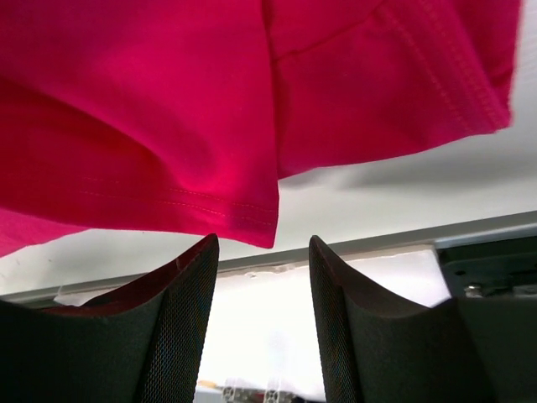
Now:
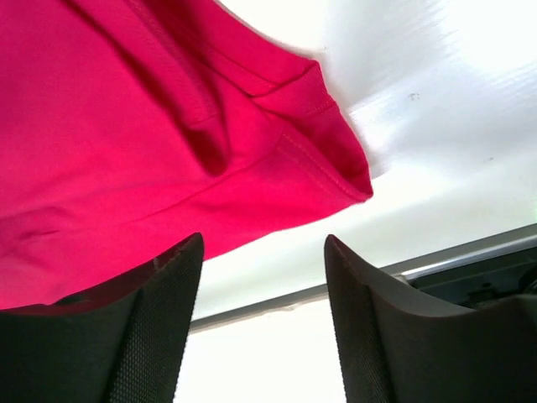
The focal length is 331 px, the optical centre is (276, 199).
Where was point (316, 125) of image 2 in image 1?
out of view
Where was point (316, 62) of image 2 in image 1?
out of view
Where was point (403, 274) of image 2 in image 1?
[436, 240]
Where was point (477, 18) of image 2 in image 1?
out of view
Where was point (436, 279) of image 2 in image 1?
[475, 252]
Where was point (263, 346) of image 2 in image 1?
[240, 304]
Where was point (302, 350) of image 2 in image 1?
[285, 312]
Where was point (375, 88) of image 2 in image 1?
out of view
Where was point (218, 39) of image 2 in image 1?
out of view
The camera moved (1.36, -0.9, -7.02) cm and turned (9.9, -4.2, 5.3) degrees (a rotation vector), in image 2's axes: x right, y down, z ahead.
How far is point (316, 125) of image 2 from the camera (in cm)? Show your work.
Match in image 1: out of view, so can't triangulate
Estimated depth ~ 16.9 cm
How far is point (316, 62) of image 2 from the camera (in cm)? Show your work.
Match in image 1: out of view, so can't triangulate
Estimated depth ~ 14.9 cm
